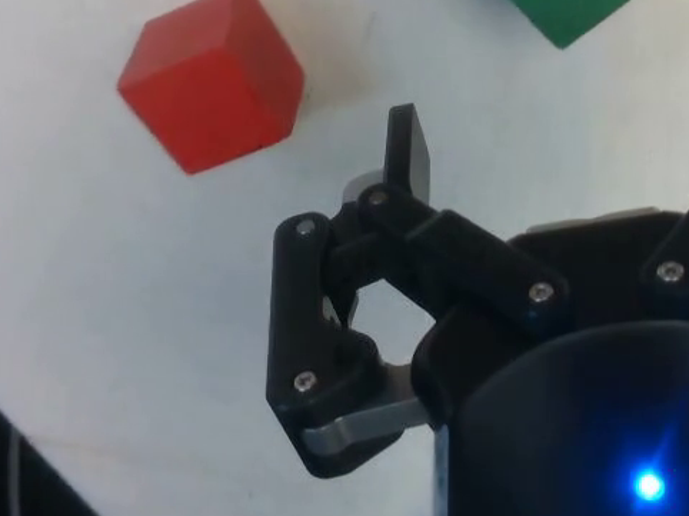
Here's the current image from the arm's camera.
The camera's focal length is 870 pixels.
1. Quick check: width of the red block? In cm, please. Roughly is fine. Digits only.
7
